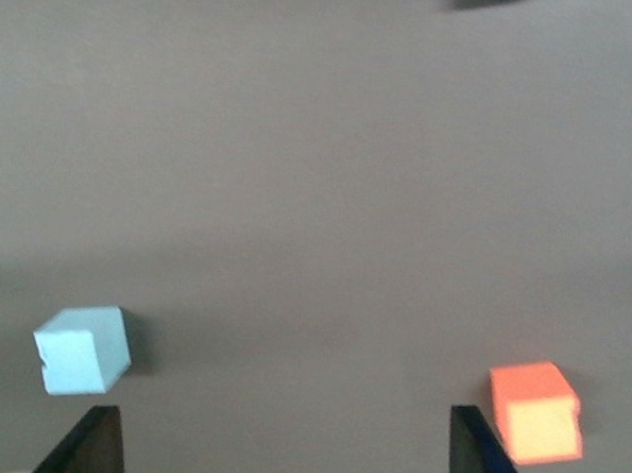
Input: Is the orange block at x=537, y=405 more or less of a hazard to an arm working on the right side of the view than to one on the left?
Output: more
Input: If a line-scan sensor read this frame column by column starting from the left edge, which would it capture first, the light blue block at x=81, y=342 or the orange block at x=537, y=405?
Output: the light blue block
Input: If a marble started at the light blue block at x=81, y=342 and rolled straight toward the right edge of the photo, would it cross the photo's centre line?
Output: yes
